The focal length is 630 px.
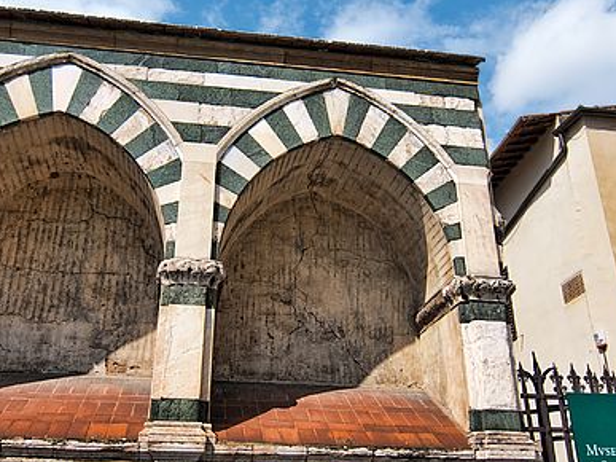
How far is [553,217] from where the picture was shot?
12.0 meters

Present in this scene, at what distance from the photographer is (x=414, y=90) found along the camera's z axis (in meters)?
7.44

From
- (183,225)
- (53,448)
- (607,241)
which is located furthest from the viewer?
(607,241)

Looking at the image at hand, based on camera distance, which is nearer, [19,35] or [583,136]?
[19,35]

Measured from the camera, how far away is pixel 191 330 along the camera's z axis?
573 cm

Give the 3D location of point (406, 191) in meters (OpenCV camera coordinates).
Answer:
(1.09, -0.42, 7.12)

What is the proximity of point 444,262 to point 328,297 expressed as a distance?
4.95 ft

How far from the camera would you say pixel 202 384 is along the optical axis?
5.56 metres

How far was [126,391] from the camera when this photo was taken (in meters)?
6.36

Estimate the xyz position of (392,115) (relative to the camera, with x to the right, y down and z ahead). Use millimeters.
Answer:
(936, -1273, 7192)

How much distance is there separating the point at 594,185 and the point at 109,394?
857 cm

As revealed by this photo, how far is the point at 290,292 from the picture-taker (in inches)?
294

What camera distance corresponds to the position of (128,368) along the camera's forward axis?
6773 mm

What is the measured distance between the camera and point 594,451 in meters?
5.66

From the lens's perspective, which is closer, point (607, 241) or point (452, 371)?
point (452, 371)

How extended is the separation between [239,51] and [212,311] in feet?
10.1

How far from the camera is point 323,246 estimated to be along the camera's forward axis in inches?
305

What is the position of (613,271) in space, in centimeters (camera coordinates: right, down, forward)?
(483, 67, 1011)

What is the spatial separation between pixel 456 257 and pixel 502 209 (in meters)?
8.29

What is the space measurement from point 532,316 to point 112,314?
8473 mm

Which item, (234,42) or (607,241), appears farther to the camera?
(607,241)

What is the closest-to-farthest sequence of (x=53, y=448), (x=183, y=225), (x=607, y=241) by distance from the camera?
(x=53, y=448), (x=183, y=225), (x=607, y=241)

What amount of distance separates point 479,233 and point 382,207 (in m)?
1.32
